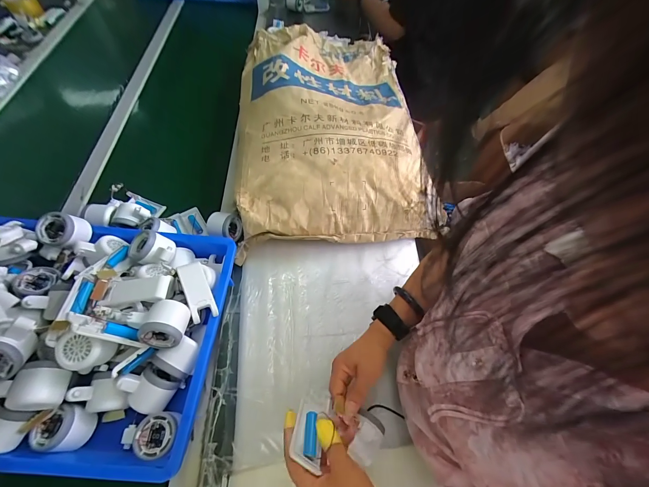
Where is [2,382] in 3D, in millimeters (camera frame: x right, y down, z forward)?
(-428, 184, 381)

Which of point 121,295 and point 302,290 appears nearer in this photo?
point 121,295

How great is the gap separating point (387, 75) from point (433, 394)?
0.914 metres

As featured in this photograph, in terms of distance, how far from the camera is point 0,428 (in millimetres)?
382

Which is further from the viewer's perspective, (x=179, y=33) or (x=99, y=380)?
(x=179, y=33)

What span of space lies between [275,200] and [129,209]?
0.304 metres

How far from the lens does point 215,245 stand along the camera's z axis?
1.841 feet

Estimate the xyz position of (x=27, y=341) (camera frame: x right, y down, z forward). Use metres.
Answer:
(-0.401, 0.133, 0.387)

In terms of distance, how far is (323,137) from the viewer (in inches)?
24.30

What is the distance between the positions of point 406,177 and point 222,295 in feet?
1.451

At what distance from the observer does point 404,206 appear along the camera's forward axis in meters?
0.601

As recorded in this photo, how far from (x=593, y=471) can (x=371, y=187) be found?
0.487 metres

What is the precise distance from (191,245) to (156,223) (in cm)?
9.5

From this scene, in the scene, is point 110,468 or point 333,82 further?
point 333,82

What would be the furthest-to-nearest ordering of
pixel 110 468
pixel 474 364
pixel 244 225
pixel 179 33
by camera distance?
pixel 179 33, pixel 244 225, pixel 110 468, pixel 474 364

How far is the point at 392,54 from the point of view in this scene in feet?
3.298

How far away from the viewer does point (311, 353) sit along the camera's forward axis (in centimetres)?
52.4

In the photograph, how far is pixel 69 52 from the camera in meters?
1.344

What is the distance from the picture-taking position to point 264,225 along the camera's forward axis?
1.837ft

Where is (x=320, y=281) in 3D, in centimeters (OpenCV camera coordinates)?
(-0.8, 7.8, 58.8)

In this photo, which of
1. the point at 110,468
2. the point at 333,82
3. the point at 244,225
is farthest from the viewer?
the point at 333,82

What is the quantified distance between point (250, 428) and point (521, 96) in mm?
2208

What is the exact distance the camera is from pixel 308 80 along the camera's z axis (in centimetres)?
75.4
